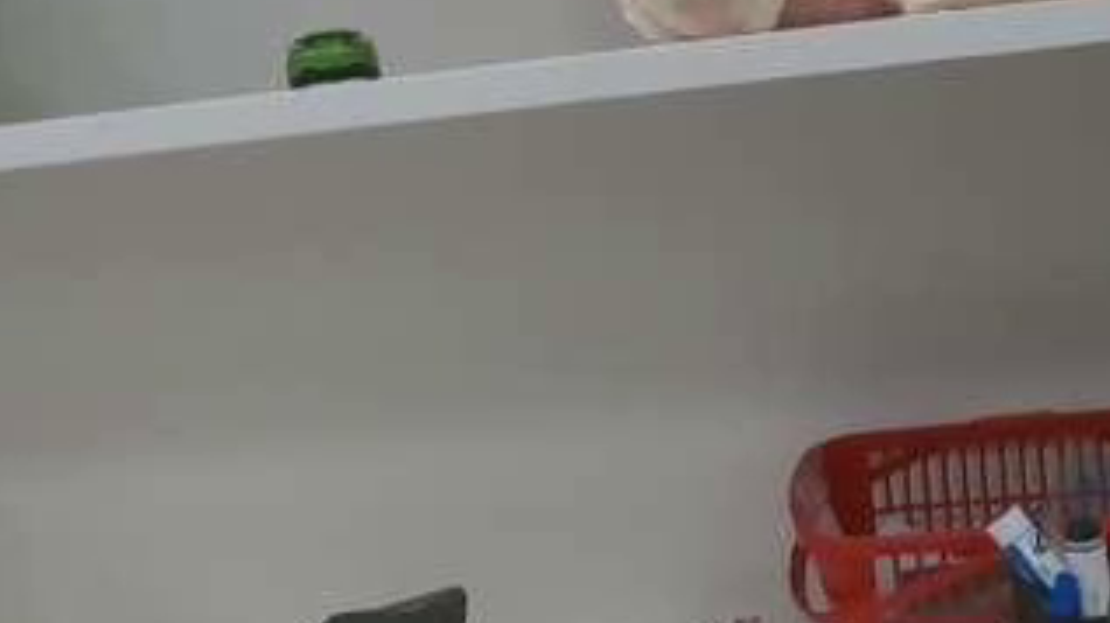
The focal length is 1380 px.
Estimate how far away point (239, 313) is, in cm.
82.8
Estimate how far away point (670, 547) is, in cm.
83.2
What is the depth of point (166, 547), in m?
0.861
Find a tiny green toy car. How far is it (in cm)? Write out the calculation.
Location: (327, 61)
Edges: (286, 63), (376, 50)
Span in pixels = √((376 − 286)² + (63 − 50)²) = 91 px
Physical span ≈ 3.9 cm
Depth = focal length × physical span ÷ span in pixels = 1380 × 3.9 ÷ 91 = 59.1 cm
